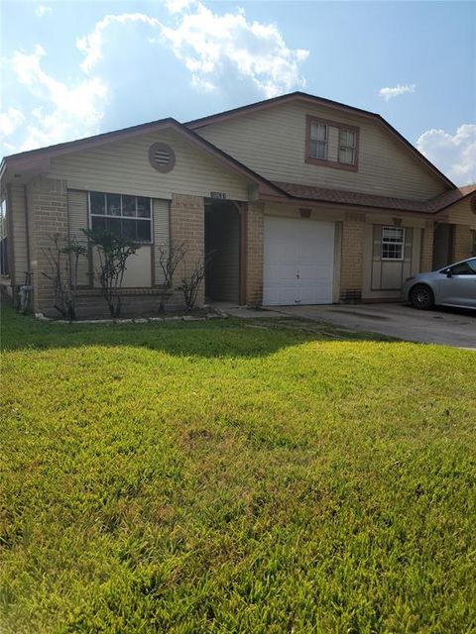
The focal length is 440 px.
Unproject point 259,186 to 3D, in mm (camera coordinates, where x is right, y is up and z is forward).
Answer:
(540, 3305, 11172)

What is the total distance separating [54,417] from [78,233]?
680 cm

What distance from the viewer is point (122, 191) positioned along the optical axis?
9797 mm

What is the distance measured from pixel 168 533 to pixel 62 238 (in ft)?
27.0

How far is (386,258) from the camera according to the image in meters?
14.9

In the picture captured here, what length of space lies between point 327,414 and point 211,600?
2151 mm

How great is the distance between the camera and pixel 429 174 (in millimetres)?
16656

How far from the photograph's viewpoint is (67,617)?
173cm

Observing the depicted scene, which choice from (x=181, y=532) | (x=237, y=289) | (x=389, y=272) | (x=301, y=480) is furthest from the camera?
(x=389, y=272)

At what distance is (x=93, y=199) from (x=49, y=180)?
960 mm

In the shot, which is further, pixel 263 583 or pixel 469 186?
pixel 469 186

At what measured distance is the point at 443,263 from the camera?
671 inches

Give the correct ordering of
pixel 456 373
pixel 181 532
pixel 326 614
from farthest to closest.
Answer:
pixel 456 373
pixel 181 532
pixel 326 614

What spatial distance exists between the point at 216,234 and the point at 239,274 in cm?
235

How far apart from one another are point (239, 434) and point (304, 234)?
10444 millimetres

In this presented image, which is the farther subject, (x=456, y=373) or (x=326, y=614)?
(x=456, y=373)

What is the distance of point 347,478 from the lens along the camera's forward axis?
2.75 m

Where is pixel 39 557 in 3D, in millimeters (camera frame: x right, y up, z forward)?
(-921, -1114, 2043)

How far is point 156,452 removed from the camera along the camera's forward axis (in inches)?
118

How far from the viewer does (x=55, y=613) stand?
175 cm

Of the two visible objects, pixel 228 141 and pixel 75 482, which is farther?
pixel 228 141

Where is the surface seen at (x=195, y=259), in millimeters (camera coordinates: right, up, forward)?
(-1049, 1443, 10969)

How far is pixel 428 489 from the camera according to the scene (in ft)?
8.75
